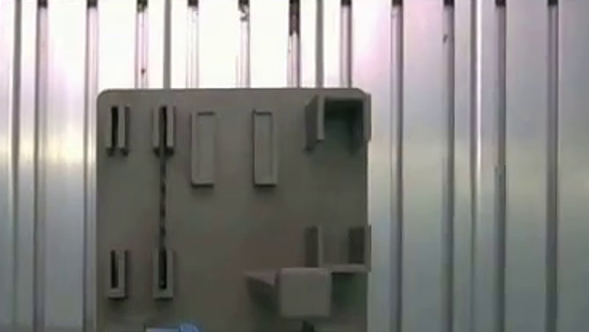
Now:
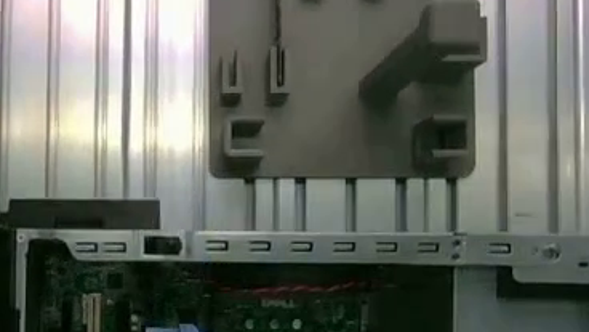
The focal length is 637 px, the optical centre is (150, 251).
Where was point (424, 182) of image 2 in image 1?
out of view
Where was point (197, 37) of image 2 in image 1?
[86, 226]
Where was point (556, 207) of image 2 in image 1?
out of view
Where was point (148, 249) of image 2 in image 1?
out of view
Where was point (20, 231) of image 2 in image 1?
out of view
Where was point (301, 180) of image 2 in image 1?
out of view
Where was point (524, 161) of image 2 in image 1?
out of view
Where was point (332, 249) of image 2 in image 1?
out of view
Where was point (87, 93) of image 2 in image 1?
out of view
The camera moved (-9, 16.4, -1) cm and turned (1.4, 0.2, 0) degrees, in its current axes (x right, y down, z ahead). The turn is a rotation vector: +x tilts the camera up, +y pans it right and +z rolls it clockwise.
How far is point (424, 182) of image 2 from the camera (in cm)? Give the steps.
In image 1: out of view, so can't triangulate
Depth ≈ 50.0 cm
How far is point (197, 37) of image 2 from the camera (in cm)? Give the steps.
In image 1: (86, 226)
Lens distortion: small
With the camera's turn undone = (86, 226) rotated by (-1.4, -0.2, 0) degrees = (84, 242)
Shift in y = 242 - 37 = 205 px
Pixels from centre = 242 - 251 = -9 px
Depth = (focal length · move down - pixels from centre · move ahead) / shift = (637 · 16.4 - (-9) · (-1)) / 205 = (10446.8 - 9) / 205 = 10437.8 / 205 = 50.9 cm
